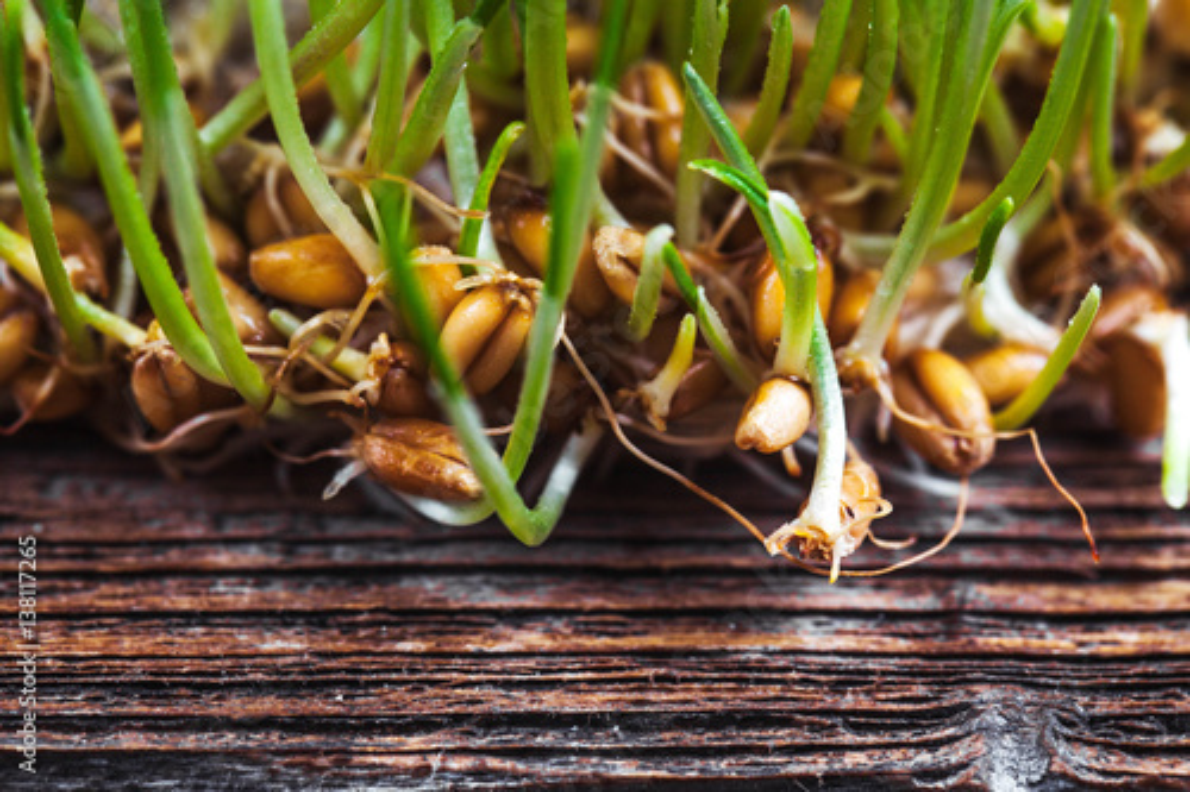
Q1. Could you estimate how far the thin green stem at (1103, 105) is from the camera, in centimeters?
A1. The depth is 8.8cm.

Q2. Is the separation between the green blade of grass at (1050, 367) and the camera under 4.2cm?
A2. no

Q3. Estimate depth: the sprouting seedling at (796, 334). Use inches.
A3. The depth is 3.2in.

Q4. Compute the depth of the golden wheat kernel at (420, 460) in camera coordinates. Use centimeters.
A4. Its depth is about 8.0cm.

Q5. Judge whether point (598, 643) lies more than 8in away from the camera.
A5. no

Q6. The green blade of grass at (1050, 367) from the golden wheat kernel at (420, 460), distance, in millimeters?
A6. About 33mm apart.

